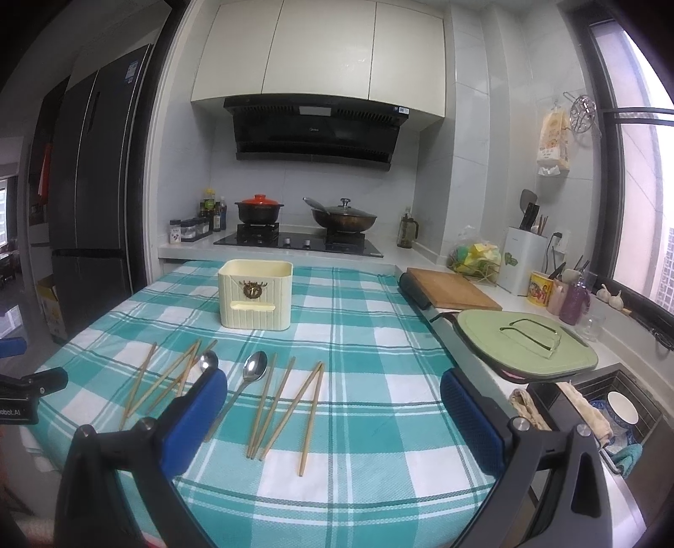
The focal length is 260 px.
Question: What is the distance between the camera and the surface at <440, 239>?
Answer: 42.9 in

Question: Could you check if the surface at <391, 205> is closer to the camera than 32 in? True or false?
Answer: false

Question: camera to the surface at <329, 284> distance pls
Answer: 34.6 in

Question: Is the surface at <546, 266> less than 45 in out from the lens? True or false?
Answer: true

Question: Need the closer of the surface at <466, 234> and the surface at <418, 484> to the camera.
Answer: the surface at <418, 484>

